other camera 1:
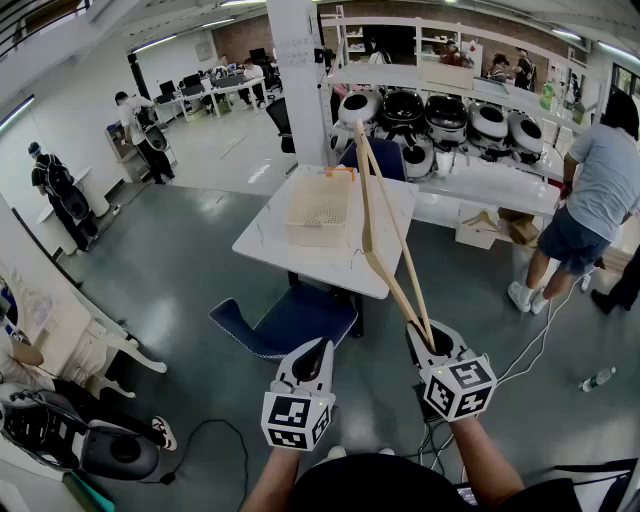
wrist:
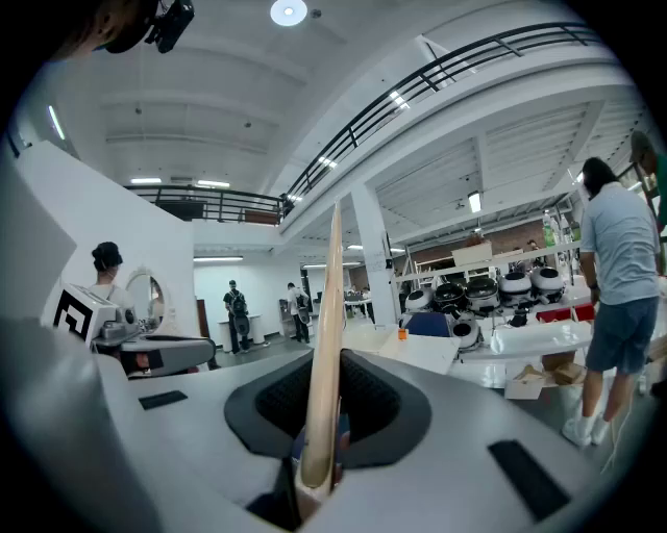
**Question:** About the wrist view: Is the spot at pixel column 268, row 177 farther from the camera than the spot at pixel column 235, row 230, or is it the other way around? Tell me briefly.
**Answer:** Probably the spot at pixel column 268, row 177.

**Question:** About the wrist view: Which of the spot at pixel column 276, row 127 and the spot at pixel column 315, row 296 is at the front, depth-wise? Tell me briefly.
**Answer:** Should be the spot at pixel column 276, row 127.

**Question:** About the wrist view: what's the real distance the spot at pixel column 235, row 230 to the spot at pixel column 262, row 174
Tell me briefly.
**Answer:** Looks like 3.05 m.

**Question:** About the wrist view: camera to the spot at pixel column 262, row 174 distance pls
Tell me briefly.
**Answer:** Somewhere near 4.67 m.

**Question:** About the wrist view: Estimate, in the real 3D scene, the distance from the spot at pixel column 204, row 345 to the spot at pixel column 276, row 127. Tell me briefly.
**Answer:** Looks like 5.39 m.

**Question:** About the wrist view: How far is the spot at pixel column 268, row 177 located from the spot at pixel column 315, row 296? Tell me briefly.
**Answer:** The distance is about 4.78 m.

